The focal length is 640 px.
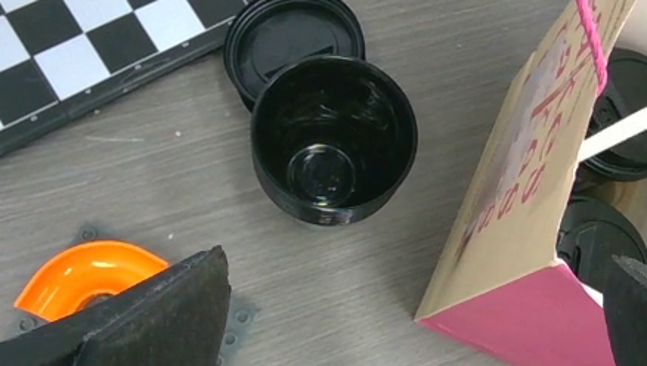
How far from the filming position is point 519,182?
283 millimetres

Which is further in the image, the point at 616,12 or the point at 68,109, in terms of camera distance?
the point at 68,109

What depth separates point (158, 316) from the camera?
117mm

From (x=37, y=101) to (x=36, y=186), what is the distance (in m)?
0.06

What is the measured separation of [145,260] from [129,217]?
0.151ft

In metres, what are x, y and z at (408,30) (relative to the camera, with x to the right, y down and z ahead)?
(0.069, -0.121, 0.505)

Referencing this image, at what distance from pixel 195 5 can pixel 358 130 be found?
0.16 metres

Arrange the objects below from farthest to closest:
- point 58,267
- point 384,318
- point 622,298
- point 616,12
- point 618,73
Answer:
1. point 384,318
2. point 58,267
3. point 618,73
4. point 616,12
5. point 622,298

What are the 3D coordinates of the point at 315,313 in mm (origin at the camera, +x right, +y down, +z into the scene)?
(-4, 90, 445)

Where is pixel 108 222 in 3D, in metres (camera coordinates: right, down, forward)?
(-0.140, 0.026, 0.453)

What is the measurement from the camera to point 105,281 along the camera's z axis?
0.42m

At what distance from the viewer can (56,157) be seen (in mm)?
461

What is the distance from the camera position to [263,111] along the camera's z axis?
1.159ft

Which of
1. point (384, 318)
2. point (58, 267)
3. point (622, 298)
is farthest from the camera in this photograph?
point (384, 318)

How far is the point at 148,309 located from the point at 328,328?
0.34 metres

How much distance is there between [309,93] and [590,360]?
214 mm

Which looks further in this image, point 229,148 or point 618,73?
point 229,148

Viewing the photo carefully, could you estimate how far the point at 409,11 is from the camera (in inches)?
20.07

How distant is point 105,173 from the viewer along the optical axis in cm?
46.1

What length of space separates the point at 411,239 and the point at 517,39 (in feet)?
0.63

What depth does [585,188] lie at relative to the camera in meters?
0.42

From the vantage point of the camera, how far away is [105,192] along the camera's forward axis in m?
0.46
